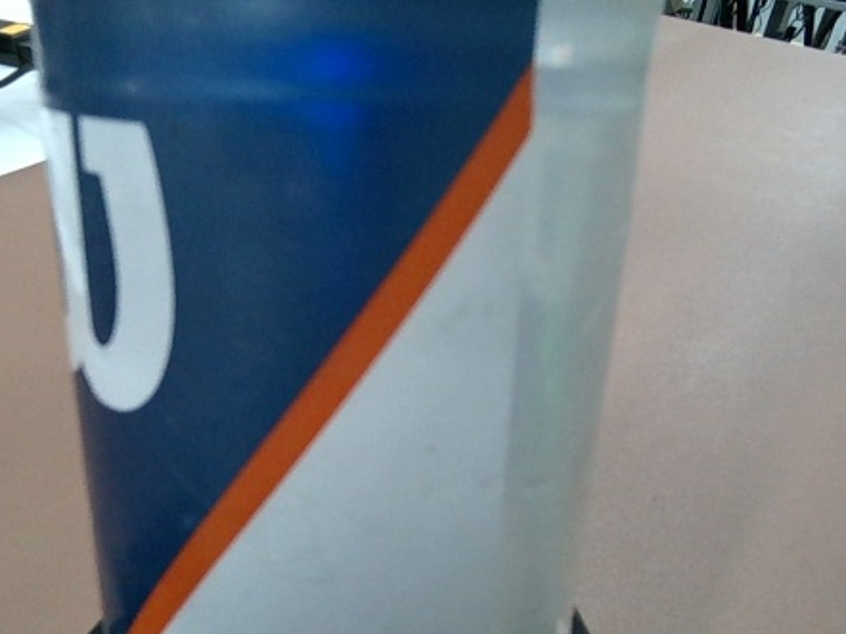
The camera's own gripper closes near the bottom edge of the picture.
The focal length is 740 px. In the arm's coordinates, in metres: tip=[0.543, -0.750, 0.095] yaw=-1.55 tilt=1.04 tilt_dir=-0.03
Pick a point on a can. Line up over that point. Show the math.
Can: pixel (343, 102)
Going straight down, the gripper lands: below the picture
Gap right in the picture ≈ -0.003 m
Gap up in the picture ≈ -0.027 m (measured in the arm's xy plane; from this camera angle, the point appears above the landing spot)
Picture right, in the arm's axes = (cos(yaw), sin(yaw)) = (cos(-1.55), sin(-1.55)) = (0.021, -1.000)
Picture up, in the arm's axes = (-sin(yaw), cos(yaw)) = (1.000, 0.021)
Move = gap right × picture right + gap up × picture up = -0.003 × (0.021, -1.000) + (-0.027) × (1.000, 0.021) = (-0.027, 0.002) m
New position = tip + move = (0.543, -0.750) + (-0.027, 0.002) = (0.516, -0.748) m
Distance to move = √((-0.027)² + 0.002²) = 0.027 m
Lined up already (within 0.02 m)? 0.027 ≥ 0.02, so no
